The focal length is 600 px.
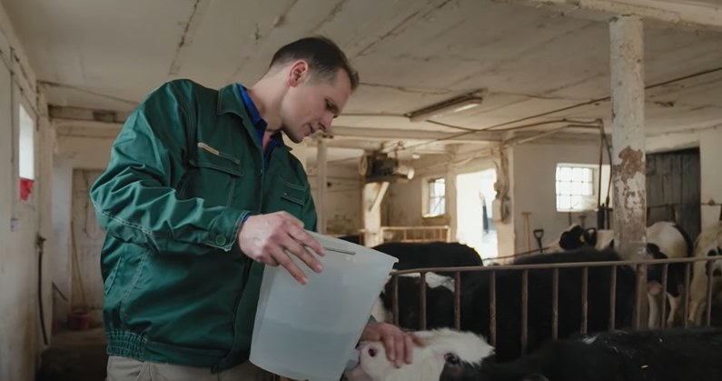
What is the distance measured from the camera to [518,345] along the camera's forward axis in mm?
3340

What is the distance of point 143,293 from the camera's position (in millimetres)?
1346

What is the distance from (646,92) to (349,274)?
20.2ft

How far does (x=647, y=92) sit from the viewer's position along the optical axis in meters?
6.48

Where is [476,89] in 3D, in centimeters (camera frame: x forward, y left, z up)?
(615, -119, 104)

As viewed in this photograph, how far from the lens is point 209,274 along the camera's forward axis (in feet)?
4.61

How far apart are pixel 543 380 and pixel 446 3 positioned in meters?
2.39

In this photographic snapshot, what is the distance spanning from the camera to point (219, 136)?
1478 millimetres

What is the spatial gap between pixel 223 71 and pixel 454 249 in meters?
2.64

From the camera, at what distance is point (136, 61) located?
196 inches

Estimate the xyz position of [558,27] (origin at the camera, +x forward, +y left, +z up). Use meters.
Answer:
(4.15, -1.37, 1.13)

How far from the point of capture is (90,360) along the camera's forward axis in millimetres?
6184

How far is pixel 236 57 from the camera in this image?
190 inches

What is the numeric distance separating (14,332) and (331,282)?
11.1 ft

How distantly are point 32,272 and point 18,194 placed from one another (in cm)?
149

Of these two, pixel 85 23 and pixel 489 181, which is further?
pixel 489 181

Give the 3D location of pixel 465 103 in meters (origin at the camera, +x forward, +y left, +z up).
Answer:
(6.43, -1.12, 0.94)

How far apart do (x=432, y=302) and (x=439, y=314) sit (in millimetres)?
197

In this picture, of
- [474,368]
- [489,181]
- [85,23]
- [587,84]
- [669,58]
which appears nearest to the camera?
[474,368]

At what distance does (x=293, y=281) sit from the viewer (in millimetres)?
1263

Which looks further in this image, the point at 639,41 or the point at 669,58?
the point at 669,58

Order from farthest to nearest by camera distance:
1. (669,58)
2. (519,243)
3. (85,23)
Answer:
(519,243) → (669,58) → (85,23)

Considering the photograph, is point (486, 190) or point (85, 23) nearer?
point (85, 23)
